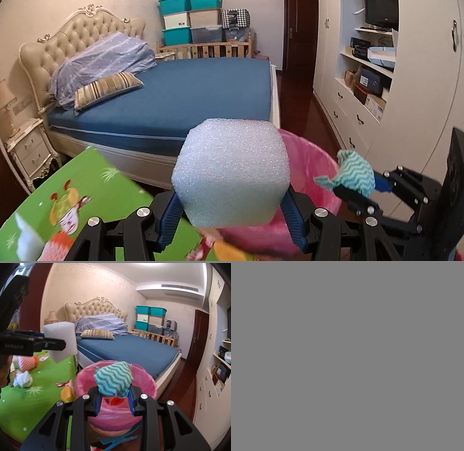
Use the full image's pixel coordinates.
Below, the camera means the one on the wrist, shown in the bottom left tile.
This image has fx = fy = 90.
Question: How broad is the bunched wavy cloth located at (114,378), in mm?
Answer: Somewhere near 41 mm.

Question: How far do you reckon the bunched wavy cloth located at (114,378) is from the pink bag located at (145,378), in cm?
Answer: 21.3 cm or so.

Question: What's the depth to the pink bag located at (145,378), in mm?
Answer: Estimated at 274 mm.

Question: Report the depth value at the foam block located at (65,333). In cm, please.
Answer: It's about 12.3 cm away.

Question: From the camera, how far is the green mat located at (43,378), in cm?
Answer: About 21.9 cm from the camera.

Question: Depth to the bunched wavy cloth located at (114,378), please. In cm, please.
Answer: Roughly 9.2 cm.

